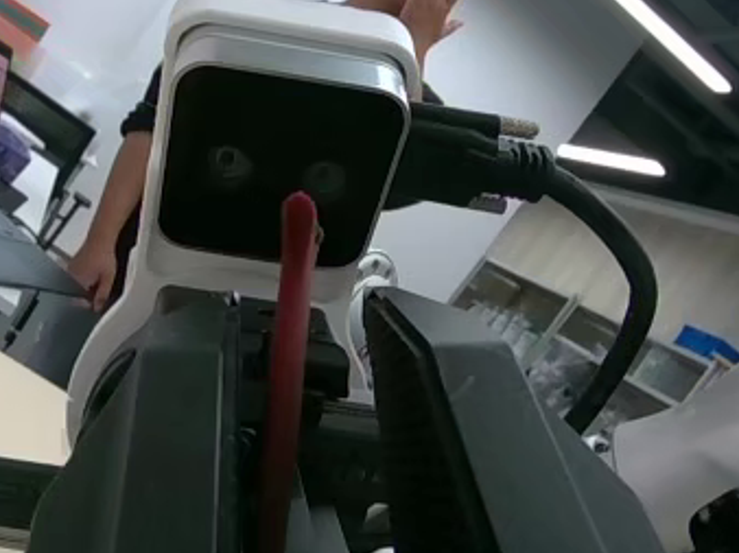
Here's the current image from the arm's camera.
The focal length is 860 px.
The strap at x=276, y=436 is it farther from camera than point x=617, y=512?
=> Yes.
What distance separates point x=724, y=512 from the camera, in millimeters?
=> 313 millimeters from the camera.
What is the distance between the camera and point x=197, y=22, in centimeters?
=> Point x=197, y=22 sits about 14.9 centimeters away.
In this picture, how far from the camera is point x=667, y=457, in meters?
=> Roughly 0.327 meters from the viewpoint.
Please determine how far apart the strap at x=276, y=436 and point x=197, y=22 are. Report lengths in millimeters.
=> I'd say 87 millimeters.
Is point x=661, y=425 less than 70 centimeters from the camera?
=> Yes.
